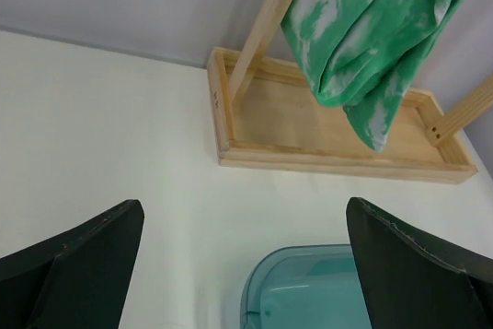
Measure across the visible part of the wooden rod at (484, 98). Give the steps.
Physical size ≈ 4.7 cm
Edges: (476, 88), (491, 106)
Apparent size = sqrt((491 - 476)^2 + (106 - 88)^2) = 23 px
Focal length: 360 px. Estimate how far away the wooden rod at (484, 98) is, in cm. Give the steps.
Depth = focal length * physical size / apparent size = 360 * 4.7 / 23 = 73.6 cm
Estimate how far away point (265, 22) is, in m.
0.495
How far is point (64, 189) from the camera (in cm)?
47.5
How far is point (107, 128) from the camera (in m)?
0.551
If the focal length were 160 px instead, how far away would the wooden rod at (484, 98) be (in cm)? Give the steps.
Depth = focal length * physical size / apparent size = 160 * 4.7 / 23 = 32.7 cm
